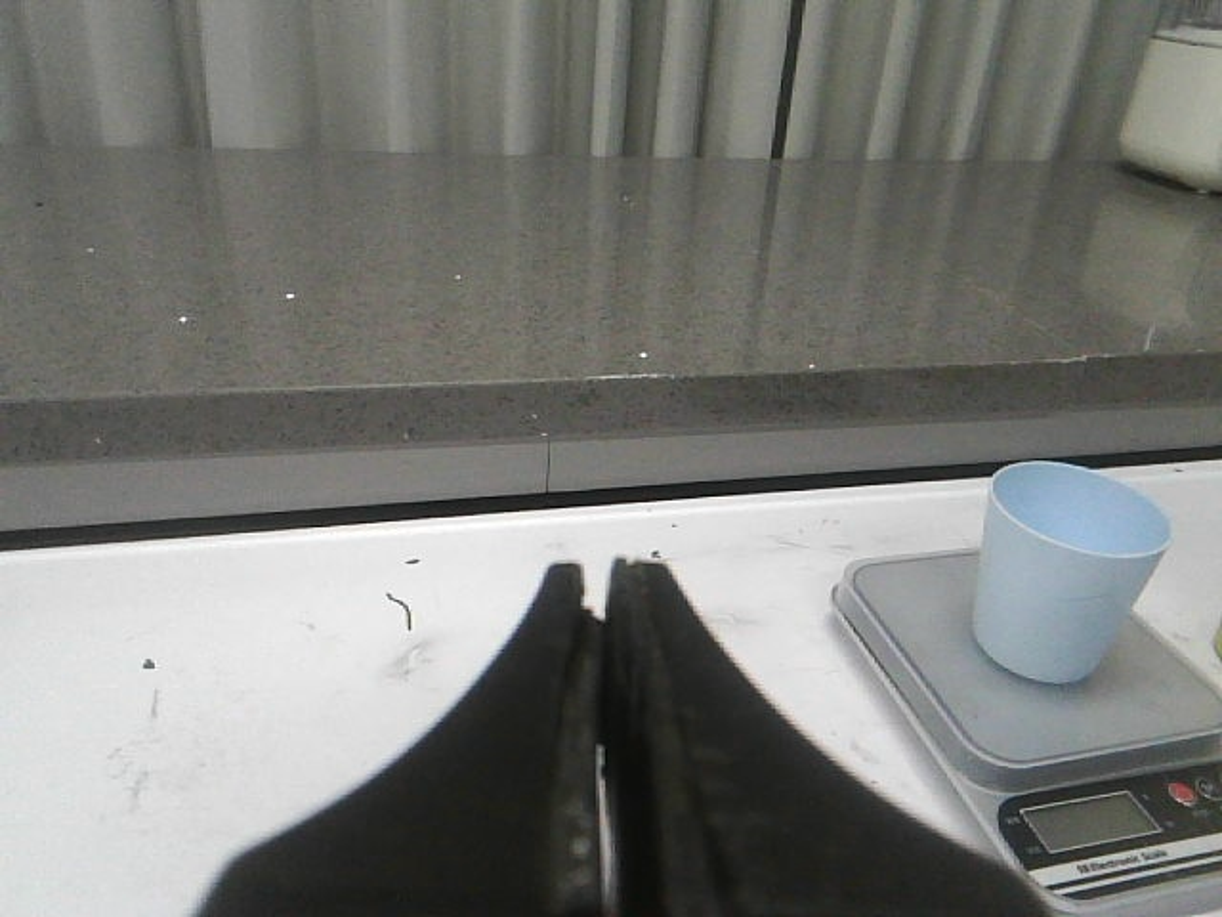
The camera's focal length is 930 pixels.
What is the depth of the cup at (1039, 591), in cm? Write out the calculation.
Physical span ≈ 10.2 cm
Edges: (1002, 666), (1099, 473)
Span in pixels = sqrt((1099 - 1002)^2 + (666 - 473)^2) = 216 px
Depth = focal length * physical span / span in pixels = 930 * 10.2 / 216 = 43.9 cm
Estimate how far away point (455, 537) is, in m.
0.585
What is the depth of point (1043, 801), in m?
0.399
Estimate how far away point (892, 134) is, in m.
1.226
